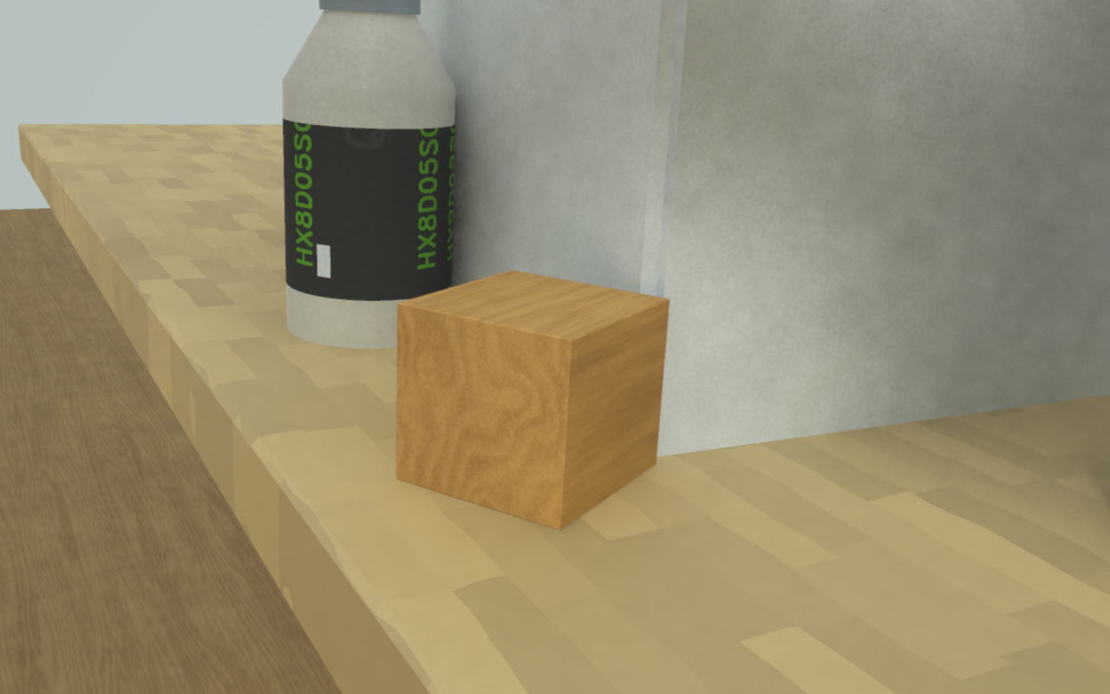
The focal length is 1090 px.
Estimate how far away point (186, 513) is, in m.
1.768
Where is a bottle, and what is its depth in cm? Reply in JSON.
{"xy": [366, 173], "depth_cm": 31.7}
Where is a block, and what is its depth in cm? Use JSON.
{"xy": [529, 393], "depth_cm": 21.5}
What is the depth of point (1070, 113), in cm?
28.6
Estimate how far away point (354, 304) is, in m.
0.328
